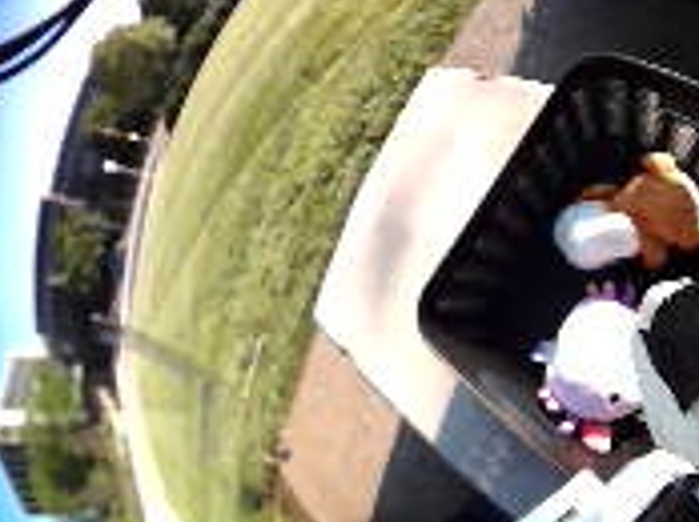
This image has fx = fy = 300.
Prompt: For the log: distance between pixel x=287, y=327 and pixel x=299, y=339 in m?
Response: 0.14 m

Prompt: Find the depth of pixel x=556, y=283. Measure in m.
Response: 0.32 m

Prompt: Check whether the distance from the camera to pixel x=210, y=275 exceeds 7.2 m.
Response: No

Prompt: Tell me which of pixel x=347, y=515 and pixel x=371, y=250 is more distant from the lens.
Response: Pixel x=347, y=515

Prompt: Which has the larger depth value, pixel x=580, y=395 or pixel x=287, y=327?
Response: Pixel x=287, y=327

